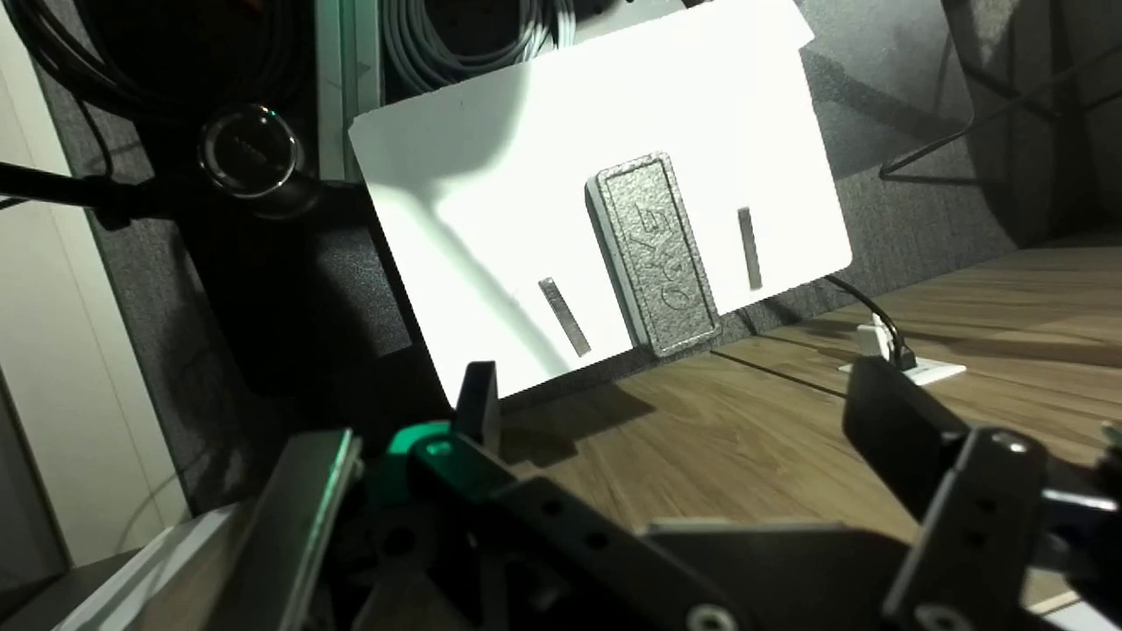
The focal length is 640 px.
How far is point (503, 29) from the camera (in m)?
0.455
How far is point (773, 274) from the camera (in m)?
0.446
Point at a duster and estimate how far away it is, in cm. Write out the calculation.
Pixel: (660, 255)
Edges: (622, 163), (680, 351)
Apparent span = sqrt((680 - 622)^2 + (351 - 163)^2) = 197 px
Actual span ≈ 12.9 cm
Distance from the camera = focal length * actual span / apparent span = 640 * 12.9 / 197 = 41.9 cm
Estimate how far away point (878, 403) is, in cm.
14.6
